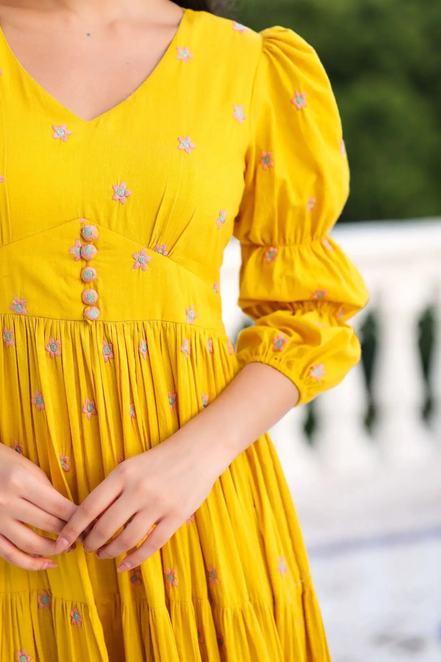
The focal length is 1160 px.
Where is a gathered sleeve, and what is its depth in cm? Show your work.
Position in the image: (297, 221)
Opposite edges: (286, 28), (305, 402)
Size in pixels = √((305 - 286)² + (402 - 28)²) = 374 px
True size ≈ 35.0 cm
Depth = focal length × true size / size in pixels = 1160 × 35.0 / 374 = 108.6 cm
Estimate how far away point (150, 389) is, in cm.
101.8
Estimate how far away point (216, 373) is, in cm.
106.5
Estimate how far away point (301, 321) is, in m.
1.08
